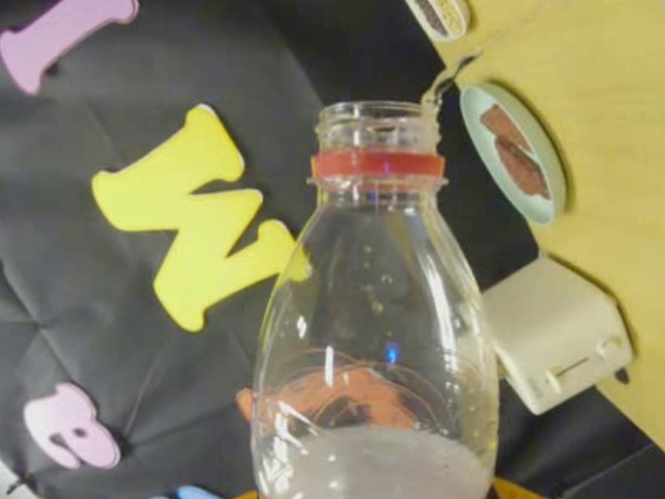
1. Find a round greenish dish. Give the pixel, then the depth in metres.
[514, 153], 0.58 m
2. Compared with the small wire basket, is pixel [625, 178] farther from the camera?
not visible
